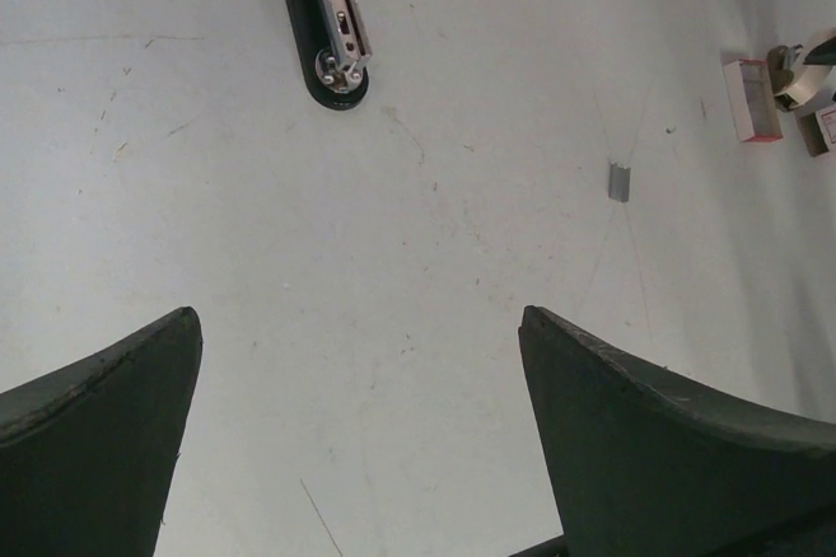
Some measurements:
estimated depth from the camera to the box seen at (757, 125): 44.1 centimetres
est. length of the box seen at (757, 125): 7.3 centimetres
